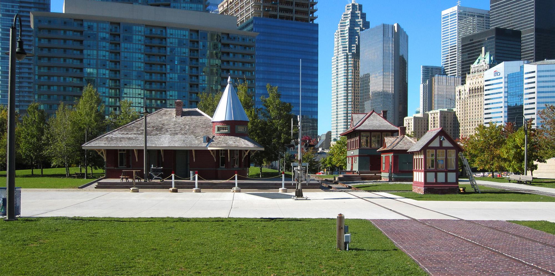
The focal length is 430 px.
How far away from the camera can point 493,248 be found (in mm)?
11070

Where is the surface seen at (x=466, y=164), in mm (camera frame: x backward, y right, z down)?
(-27984, 12217, 1685)

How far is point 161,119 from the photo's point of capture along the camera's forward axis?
127 feet

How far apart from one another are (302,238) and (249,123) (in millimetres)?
37478

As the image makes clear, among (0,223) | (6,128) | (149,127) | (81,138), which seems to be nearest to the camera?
(0,223)

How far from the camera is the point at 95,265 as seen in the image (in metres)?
8.91

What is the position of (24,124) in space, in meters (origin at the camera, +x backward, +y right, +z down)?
(-54.31, -31.75, -1.70)

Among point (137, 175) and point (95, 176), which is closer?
point (137, 175)

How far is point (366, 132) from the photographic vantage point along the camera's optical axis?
160 ft

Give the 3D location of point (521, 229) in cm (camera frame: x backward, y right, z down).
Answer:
(-1386, 780, 294)

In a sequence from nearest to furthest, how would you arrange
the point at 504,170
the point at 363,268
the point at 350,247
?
1. the point at 363,268
2. the point at 350,247
3. the point at 504,170

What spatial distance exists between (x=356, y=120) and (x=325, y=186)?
21.2 metres

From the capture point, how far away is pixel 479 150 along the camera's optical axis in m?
54.0

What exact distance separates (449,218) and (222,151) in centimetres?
2262

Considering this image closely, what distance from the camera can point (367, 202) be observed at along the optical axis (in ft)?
71.4

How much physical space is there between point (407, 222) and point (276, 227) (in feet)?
15.4

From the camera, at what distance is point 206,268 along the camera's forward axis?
8.89m

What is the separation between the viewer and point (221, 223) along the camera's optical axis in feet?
46.3

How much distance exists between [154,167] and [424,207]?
23.1 meters

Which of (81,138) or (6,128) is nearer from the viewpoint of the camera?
(81,138)

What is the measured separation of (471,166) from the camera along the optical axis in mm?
73750

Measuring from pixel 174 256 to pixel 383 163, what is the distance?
38.9 meters

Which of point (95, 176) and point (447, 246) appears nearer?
point (447, 246)
